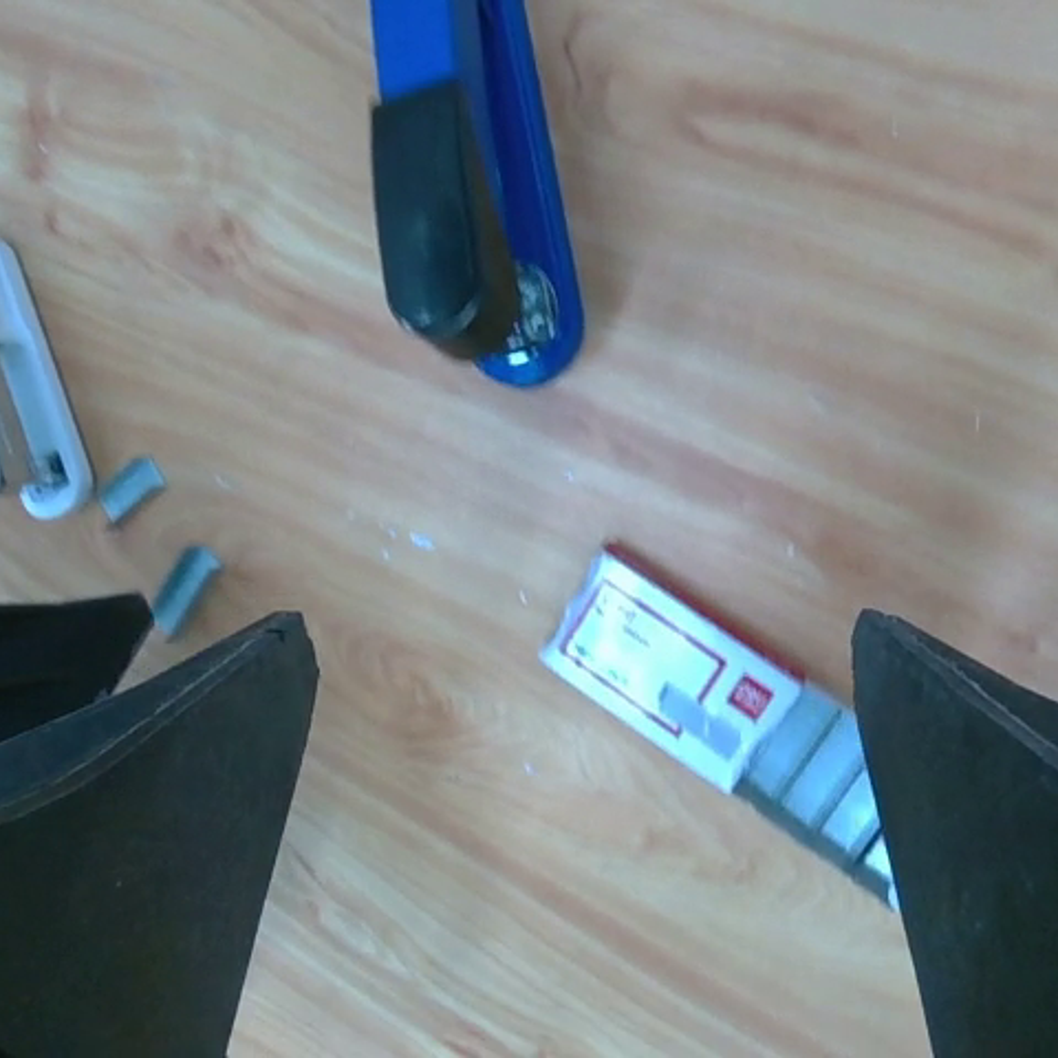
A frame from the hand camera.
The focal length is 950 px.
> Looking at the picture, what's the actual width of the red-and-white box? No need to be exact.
4 centimeters
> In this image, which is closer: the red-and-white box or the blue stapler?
the blue stapler
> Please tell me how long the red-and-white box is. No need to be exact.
7 centimeters
